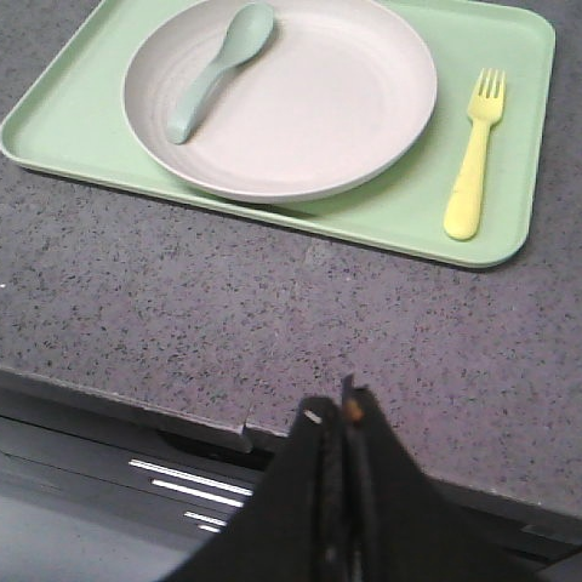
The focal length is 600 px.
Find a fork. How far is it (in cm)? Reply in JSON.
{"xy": [486, 102], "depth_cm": 45.0}
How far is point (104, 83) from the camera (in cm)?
47.3
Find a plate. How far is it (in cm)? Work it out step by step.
Location: (334, 102)
Edges: (123, 101), (434, 101)
Size in pixels = 434 - 123 = 311 px
True size ~ 21.8 cm
Distance from the camera = focal length * true size / size in pixels = 600 * 21.8 / 311 = 42.1 cm
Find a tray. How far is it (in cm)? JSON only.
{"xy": [67, 127], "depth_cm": 44.6}
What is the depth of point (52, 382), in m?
0.340
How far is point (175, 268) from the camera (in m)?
0.381
